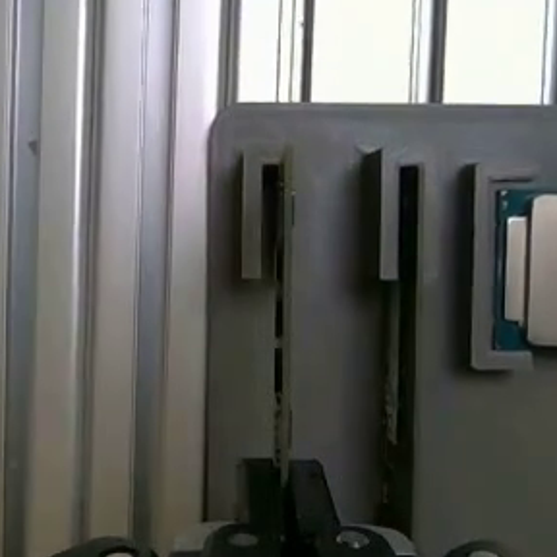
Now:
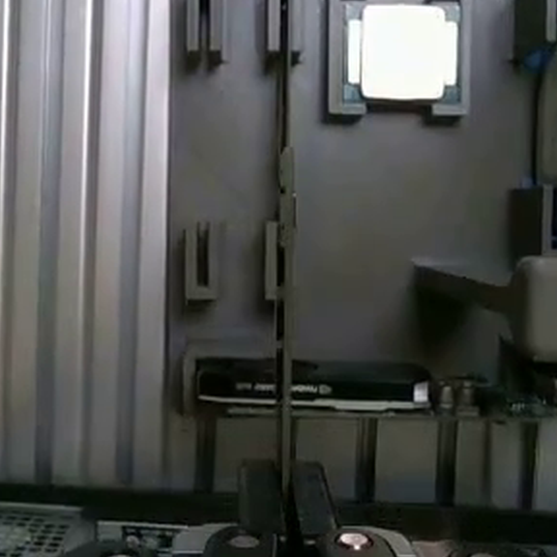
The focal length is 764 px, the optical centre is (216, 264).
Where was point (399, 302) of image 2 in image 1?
out of view
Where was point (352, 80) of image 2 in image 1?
[511, 315]
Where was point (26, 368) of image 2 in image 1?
out of view
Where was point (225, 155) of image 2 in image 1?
[296, 421]
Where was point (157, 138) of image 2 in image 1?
[187, 386]
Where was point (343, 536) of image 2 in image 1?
on the gripper
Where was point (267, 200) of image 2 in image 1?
[364, 492]
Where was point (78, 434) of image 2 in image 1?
out of view
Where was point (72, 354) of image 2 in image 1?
out of view
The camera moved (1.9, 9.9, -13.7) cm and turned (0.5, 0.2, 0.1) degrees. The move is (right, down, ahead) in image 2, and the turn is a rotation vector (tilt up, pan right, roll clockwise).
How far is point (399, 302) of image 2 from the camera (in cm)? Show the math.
Same point in image 1: out of view, so can't triangulate
Estimated depth: about 36.1 cm
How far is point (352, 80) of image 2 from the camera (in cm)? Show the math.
Same point in image 1: (511, 315)
Lens distortion: small
Corrected for the turn = (511, 315) rotated by (-0.5, -0.2, -0.1) degrees = (508, 321)
Parallax in y = 321 - 80 = 241 px
Pixels from centre = 321 - 264 = 57 px
Depth = (focal length * move down - pixels from centre * move ahead) / parallax = (764 * 9.9 - 57 * (-13.7)) / 241 = (7563.6 - (-780.9)) / 241 = 8344.5 / 241 = 34.6 cm
